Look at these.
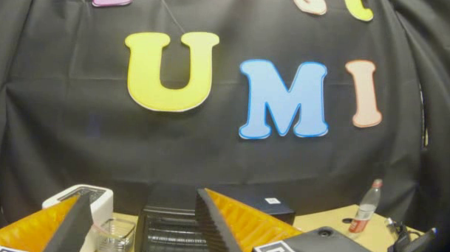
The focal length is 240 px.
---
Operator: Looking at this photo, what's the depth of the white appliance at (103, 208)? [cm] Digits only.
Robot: 53.9
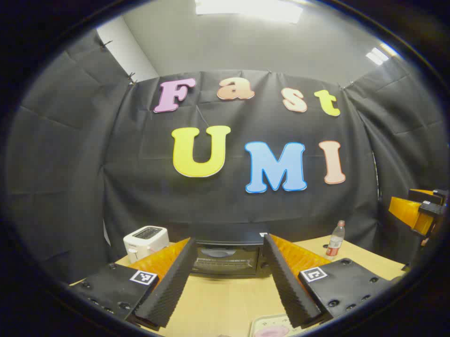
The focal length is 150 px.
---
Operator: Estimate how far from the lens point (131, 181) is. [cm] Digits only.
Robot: 81.2
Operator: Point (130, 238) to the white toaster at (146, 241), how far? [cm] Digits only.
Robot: 8.1
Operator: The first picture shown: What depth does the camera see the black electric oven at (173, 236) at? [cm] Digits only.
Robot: 59.8
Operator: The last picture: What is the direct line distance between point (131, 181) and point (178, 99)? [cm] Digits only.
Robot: 74.0
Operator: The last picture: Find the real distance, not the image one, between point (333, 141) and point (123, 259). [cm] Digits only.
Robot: 150.1
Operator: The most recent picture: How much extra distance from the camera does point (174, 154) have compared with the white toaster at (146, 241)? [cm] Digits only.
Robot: 38.2
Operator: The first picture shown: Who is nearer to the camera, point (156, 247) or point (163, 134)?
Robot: point (156, 247)
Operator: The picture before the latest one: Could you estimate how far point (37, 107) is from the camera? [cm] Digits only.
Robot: 68.0
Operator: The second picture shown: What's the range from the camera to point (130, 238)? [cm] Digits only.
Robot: 46.7
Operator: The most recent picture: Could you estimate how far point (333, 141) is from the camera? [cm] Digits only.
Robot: 84.1
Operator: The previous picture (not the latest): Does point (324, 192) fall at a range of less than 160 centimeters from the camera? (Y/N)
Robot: Y
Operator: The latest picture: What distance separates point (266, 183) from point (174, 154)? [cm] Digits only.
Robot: 57.3
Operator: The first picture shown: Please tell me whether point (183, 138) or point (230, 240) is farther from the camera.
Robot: point (183, 138)
